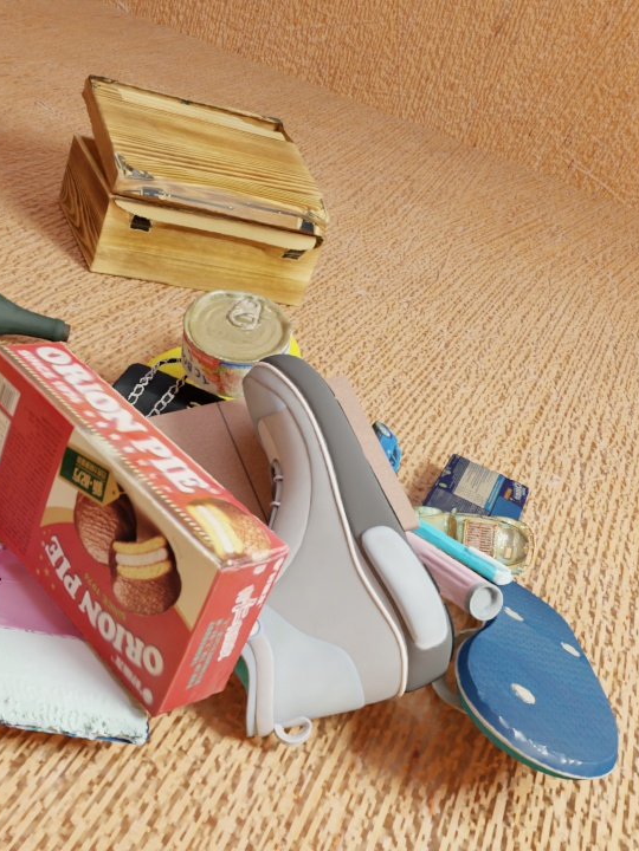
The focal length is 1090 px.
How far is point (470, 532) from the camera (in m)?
0.86
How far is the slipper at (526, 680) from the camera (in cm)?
75.3
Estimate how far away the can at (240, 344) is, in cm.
85.5
